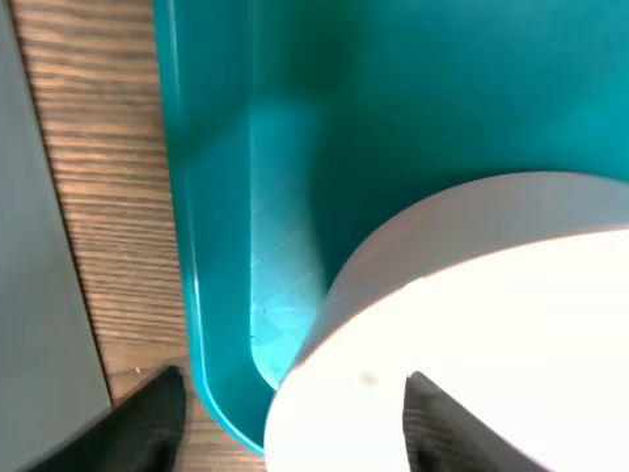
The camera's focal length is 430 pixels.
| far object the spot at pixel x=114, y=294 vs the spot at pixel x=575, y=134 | spot at pixel x=114, y=294 |
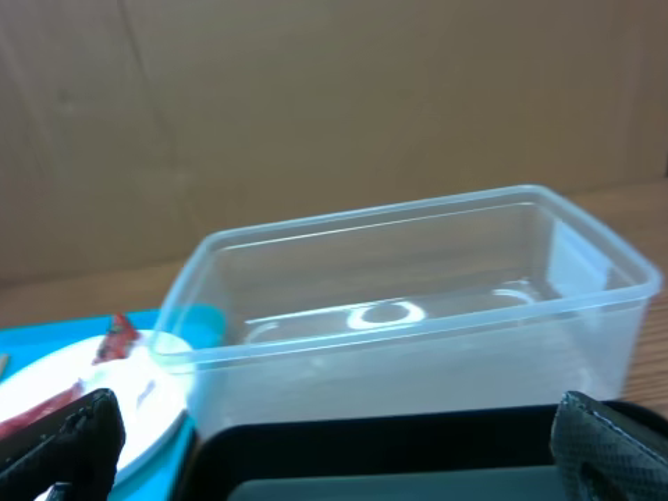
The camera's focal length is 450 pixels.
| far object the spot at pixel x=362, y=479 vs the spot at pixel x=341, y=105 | spot at pixel x=341, y=105 |
